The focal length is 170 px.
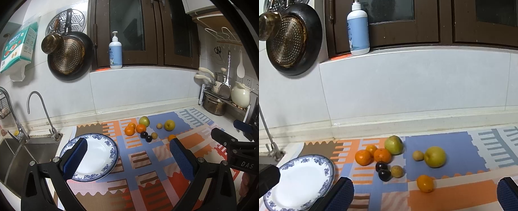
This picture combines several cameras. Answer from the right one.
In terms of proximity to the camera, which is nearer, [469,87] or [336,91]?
[469,87]

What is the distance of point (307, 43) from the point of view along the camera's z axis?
43.3 cm

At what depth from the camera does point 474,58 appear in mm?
449

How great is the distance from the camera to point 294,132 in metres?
0.573

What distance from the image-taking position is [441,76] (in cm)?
47.9

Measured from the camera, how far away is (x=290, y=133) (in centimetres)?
57.7

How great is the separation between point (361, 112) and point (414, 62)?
8.56 inches

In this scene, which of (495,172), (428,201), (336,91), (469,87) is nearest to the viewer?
(428,201)

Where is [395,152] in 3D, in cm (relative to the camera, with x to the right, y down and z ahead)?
(1.6, 11.3, 41.7)

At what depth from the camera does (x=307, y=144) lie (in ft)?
1.775

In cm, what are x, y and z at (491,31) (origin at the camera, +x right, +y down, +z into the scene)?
(32.4, -26.0, 46.7)

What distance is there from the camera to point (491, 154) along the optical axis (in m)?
0.366

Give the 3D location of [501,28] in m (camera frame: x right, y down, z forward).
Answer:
(0.358, -0.277, 0.458)

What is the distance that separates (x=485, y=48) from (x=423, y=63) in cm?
20.7

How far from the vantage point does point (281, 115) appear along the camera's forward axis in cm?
57.0

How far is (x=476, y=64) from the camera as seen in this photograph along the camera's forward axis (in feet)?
1.487

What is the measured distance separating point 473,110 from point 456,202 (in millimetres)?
325

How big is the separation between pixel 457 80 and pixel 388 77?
0.201 m

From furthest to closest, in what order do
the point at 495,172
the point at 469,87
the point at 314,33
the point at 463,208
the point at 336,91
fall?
the point at 336,91
the point at 469,87
the point at 314,33
the point at 495,172
the point at 463,208

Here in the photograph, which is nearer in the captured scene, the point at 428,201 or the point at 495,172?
the point at 428,201

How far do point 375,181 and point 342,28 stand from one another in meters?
0.460

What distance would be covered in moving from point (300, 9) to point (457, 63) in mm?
488

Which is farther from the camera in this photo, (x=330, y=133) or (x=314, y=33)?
(x=330, y=133)
